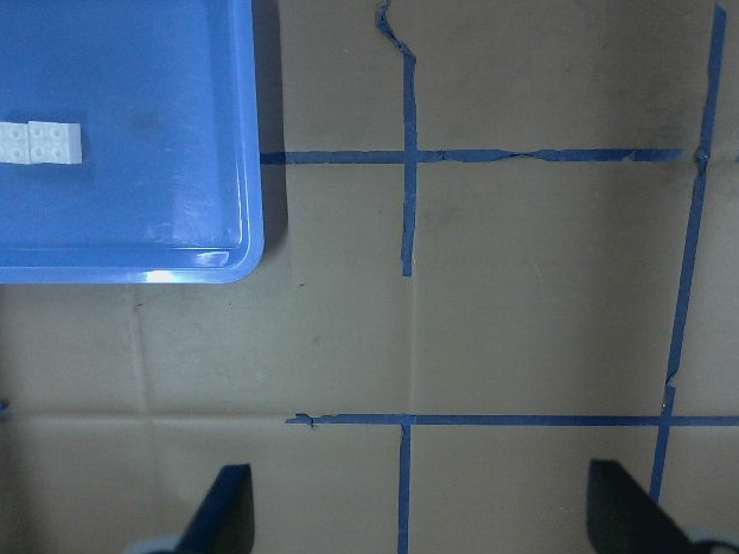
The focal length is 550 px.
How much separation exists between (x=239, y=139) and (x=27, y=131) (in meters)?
0.167

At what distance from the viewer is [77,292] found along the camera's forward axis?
0.496 metres

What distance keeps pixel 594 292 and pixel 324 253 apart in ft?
0.781

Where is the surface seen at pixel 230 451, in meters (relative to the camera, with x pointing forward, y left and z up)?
(0.530, 0.133, -0.167)

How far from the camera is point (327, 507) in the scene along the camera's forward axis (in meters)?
0.541

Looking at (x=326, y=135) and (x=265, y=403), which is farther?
(x=265, y=403)

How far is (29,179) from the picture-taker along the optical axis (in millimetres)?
471

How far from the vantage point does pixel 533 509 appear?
0.532m

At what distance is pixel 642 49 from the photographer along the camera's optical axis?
42.3 cm

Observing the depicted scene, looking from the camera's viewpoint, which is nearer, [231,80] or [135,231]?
[231,80]

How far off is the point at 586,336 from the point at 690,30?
0.855 feet

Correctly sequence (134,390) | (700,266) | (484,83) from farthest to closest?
(134,390) > (700,266) > (484,83)

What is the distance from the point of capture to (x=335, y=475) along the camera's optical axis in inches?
20.92

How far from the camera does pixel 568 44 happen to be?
1.393 ft

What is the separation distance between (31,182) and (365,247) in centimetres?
29.1

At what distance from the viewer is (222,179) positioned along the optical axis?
1.517 ft

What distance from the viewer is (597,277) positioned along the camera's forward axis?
0.471 meters

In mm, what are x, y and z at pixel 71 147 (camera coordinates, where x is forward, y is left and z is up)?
(447, 241, 105)

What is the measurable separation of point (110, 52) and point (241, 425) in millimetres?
341

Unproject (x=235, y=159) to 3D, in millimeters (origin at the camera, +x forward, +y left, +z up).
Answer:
(457, 111, 98)

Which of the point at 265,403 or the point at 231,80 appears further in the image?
the point at 265,403

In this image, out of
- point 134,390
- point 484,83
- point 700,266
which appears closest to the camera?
point 484,83

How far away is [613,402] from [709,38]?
0.316 m
